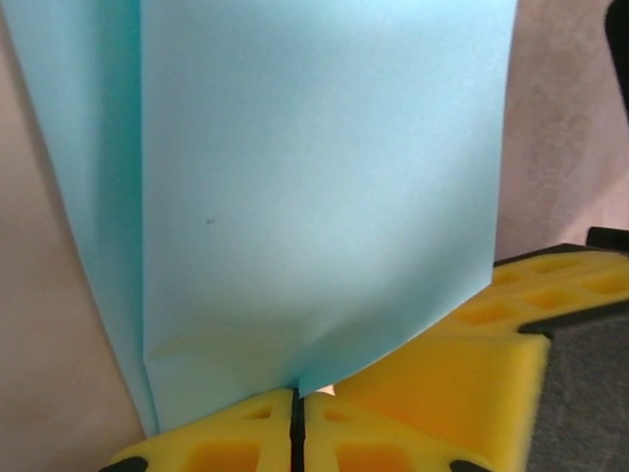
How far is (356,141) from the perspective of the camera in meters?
0.068

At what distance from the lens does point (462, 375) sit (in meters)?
0.072

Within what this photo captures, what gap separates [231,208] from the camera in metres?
0.064

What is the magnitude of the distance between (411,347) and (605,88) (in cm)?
14.1

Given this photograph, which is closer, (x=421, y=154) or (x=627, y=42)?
(x=421, y=154)

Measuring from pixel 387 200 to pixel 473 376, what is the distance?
0.031m

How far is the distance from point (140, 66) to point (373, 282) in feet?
0.155

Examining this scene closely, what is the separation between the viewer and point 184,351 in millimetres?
69

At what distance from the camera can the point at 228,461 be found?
7.0 centimetres

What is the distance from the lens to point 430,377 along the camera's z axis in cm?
7.6

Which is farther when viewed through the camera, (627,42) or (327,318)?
(627,42)

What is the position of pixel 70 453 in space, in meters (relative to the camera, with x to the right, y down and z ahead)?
(-0.038, 0.033, 0.066)

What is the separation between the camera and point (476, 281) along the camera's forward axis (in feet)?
0.269

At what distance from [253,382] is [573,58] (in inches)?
5.43

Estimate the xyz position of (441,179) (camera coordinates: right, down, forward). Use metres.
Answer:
(0.021, -0.009, 0.074)

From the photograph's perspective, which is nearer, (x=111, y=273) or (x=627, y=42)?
(x=111, y=273)

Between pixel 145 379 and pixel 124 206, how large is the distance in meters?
0.029

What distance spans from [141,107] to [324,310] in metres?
0.041

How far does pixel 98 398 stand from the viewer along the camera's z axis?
2.64 inches

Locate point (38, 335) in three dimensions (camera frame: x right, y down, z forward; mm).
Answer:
(-38, 14, 59)

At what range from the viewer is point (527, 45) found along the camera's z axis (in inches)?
4.86
